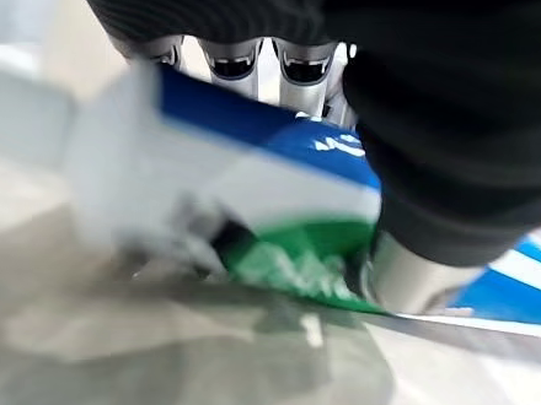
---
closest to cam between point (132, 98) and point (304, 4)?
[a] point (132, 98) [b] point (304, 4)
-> b
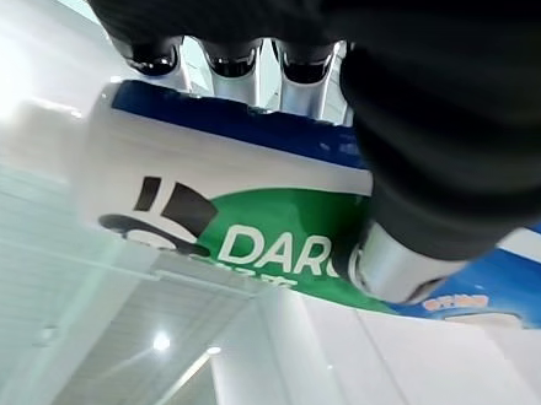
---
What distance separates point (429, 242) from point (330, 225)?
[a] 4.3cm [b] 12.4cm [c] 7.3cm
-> a
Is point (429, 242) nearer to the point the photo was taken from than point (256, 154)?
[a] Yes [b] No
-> a
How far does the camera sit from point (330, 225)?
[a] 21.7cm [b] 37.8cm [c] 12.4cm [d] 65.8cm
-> c
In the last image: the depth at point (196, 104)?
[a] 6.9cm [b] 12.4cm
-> b
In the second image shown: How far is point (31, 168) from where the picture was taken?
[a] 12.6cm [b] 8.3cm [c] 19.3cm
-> a
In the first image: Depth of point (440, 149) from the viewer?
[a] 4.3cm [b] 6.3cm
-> b
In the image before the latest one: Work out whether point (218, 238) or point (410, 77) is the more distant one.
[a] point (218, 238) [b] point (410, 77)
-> a
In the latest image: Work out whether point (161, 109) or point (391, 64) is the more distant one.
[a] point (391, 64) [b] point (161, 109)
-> b
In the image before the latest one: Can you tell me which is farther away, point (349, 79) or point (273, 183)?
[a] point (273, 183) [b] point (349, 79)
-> a
